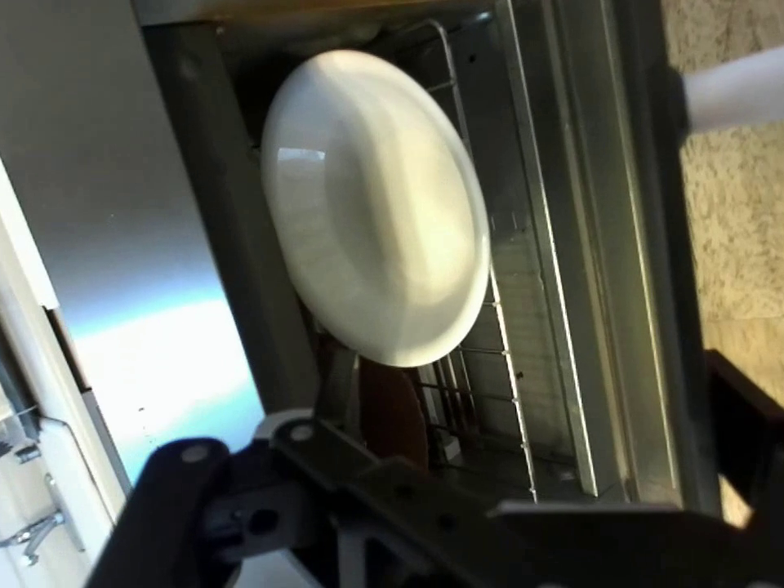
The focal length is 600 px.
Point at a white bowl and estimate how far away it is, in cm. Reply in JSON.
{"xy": [376, 209], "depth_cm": 29.6}
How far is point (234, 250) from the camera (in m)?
0.19
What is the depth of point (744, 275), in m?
0.28
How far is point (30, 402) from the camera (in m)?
1.28
